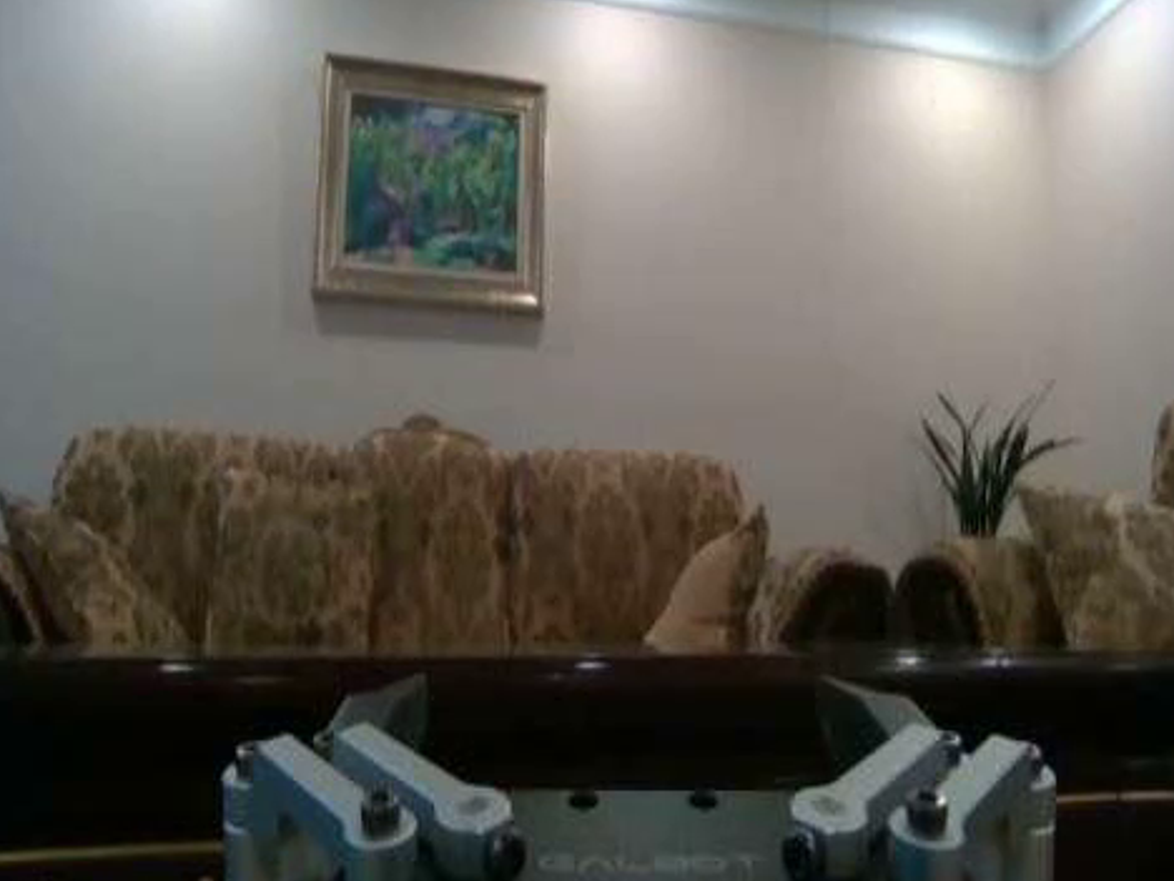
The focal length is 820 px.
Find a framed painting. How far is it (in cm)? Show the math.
Position in the image: (432, 169)
Edges: (321, 177), (542, 191)
Apparent size = sqrt((542 - 321)^2 + (191 - 177)^2) = 221 px
Real size: about 76.4 cm
Distance = focal length * real size / apparent size = 820 * 76.4 / 221 = 283.5 cm
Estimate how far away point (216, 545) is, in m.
2.172
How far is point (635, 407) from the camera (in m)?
2.921
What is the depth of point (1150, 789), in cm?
78.6
